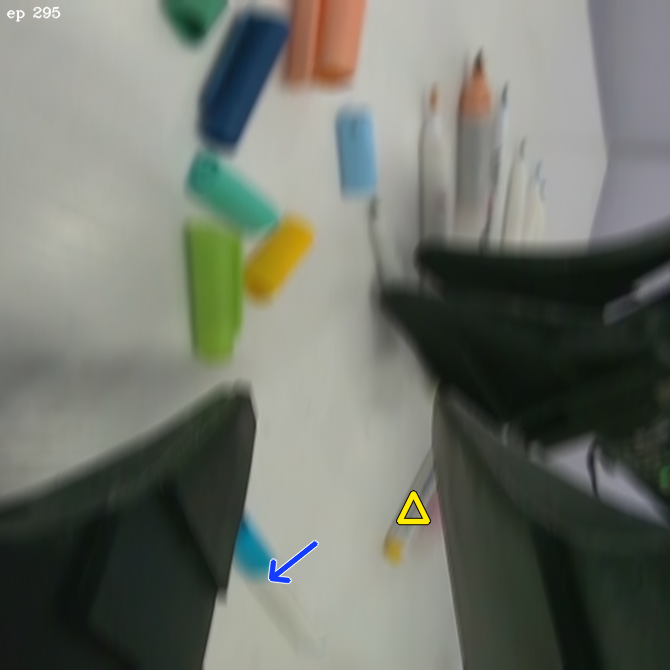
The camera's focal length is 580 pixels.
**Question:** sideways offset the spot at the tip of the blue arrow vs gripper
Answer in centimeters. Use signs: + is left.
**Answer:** +3.1

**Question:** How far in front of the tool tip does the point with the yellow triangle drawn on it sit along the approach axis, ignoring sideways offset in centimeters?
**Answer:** 7.3

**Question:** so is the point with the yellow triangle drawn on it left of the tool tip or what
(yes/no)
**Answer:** no

